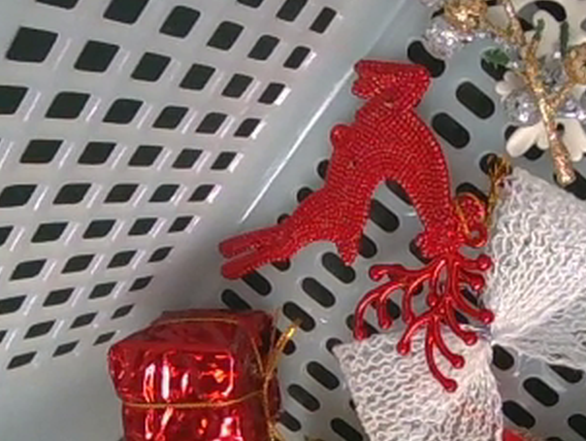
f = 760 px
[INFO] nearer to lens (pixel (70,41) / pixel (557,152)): pixel (70,41)
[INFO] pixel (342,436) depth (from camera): 8 inches
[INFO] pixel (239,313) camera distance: 8 inches
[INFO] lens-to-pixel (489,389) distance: 7 inches
